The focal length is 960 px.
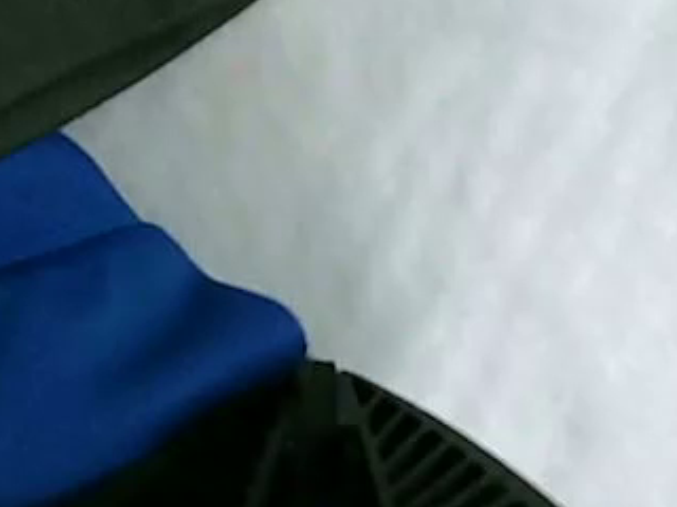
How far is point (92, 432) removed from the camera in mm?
109

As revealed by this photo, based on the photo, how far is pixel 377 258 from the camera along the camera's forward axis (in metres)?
0.127

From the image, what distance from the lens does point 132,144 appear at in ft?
0.413

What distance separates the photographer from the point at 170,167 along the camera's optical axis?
0.414ft

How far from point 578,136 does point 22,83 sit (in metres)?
0.068

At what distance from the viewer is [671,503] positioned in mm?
132

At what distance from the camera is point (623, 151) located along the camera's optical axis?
123mm

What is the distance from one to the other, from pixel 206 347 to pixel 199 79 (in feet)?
0.114

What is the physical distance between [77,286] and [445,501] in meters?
0.048

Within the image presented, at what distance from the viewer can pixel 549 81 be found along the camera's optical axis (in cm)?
12.2

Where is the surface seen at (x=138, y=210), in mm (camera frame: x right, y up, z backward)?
(-26, 6, -127)

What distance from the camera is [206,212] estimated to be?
12.7 centimetres

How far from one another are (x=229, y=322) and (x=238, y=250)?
0.046 ft

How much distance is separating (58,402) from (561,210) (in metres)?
0.066

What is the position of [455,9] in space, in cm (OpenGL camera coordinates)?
(1.5, 3.1, -12.1)

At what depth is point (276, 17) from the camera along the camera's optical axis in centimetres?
12.2

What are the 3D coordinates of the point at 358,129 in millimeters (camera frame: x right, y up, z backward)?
(3, 16, -124)

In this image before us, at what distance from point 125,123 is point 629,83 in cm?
6.5
